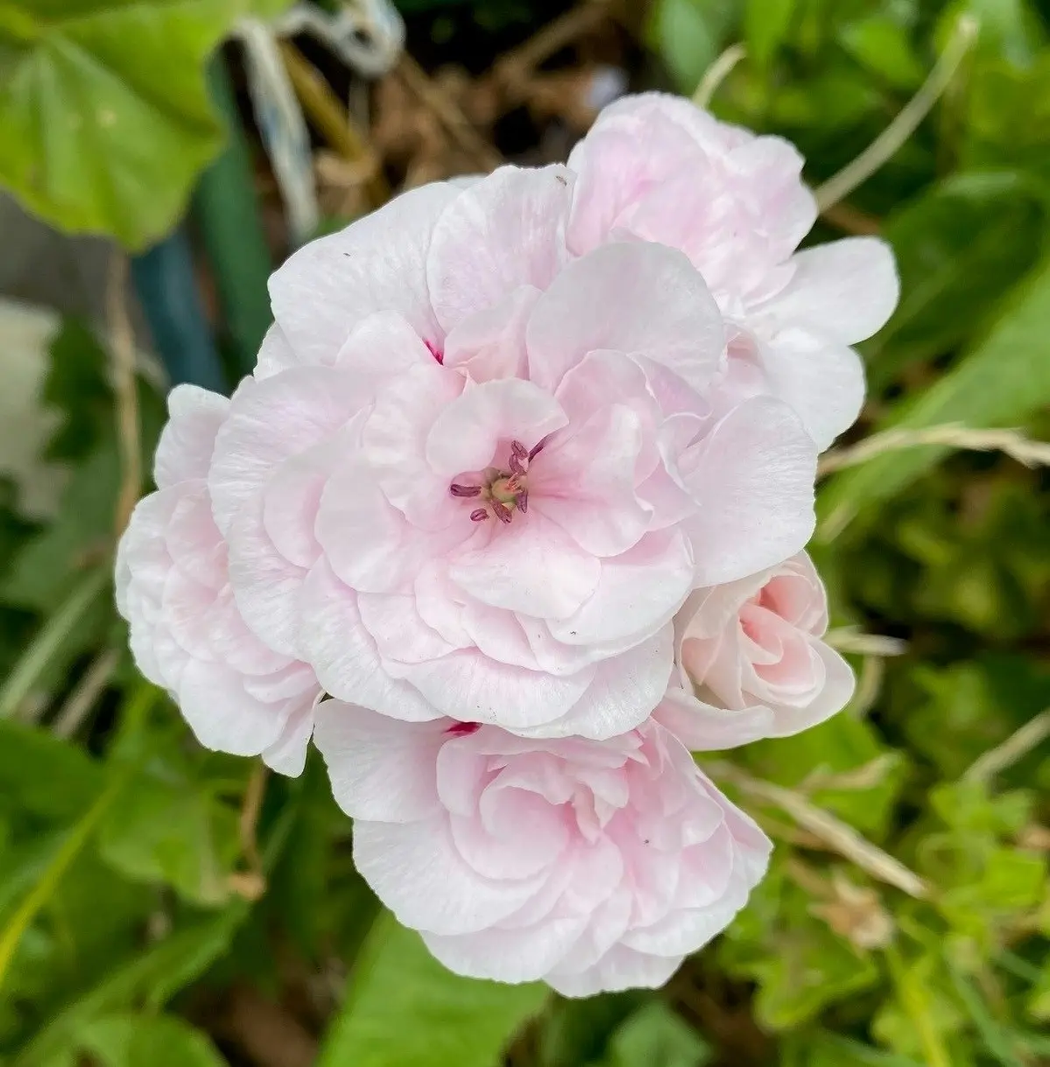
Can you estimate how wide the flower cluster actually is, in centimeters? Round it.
7 cm
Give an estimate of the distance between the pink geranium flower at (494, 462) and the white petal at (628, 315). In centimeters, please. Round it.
2 cm
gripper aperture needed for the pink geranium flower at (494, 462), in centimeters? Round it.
5 cm
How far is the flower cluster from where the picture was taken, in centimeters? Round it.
13 cm
